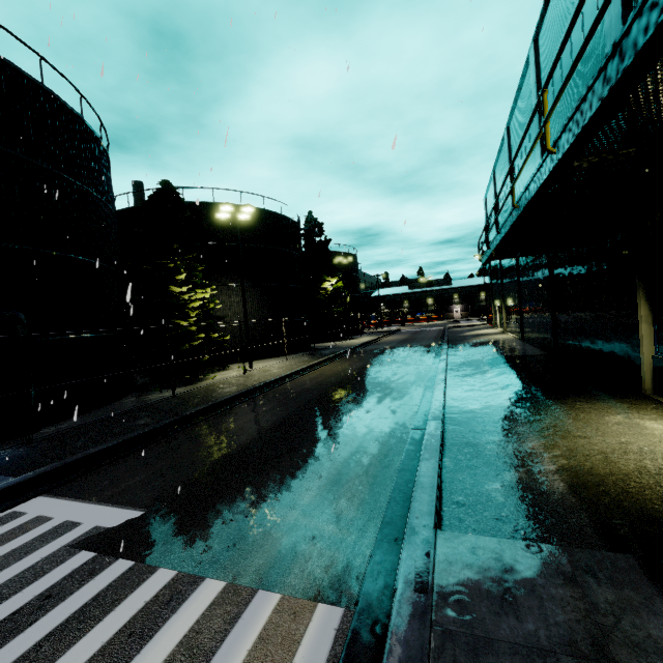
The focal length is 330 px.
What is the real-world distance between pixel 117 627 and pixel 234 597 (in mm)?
1129

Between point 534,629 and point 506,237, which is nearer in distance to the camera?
point 534,629

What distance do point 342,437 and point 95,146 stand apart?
56.3ft

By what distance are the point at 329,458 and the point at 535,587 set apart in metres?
4.29

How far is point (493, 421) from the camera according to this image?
8.75m

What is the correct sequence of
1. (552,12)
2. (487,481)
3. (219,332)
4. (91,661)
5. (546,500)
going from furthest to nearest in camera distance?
(219,332) > (552,12) > (487,481) > (546,500) > (91,661)

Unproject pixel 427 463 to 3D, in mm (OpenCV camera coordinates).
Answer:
(1618, 2230, 5598)

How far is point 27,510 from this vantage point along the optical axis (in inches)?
230

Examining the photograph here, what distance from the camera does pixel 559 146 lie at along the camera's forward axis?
501 centimetres

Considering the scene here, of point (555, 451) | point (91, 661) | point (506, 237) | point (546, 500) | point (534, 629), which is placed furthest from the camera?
point (506, 237)

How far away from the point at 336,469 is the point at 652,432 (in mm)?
6164

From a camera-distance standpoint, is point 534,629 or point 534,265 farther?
point 534,265

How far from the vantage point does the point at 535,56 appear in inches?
619

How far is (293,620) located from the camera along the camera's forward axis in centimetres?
321

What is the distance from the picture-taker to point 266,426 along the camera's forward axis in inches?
371

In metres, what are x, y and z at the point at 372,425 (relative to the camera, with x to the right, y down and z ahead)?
(1.07, 2.46, 8.69)

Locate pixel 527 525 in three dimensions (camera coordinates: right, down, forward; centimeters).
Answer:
(269, 267, 455)

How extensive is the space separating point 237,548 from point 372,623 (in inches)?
81.2

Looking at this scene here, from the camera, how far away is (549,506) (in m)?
4.87

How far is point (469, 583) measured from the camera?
312 centimetres

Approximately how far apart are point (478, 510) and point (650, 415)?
17.6ft

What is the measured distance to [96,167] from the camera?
49.4 ft

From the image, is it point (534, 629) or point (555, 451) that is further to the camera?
point (555, 451)
